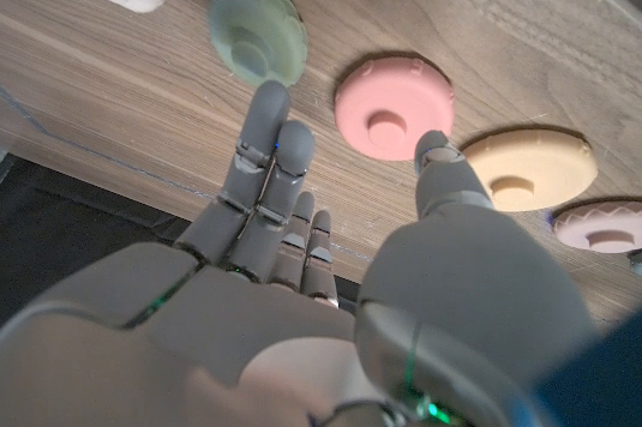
What's the actual width across the pink disk at (394, 98)? About 0.076 m
Tell me the distance between the camera and the tan disk at (535, 168). About 0.191 m
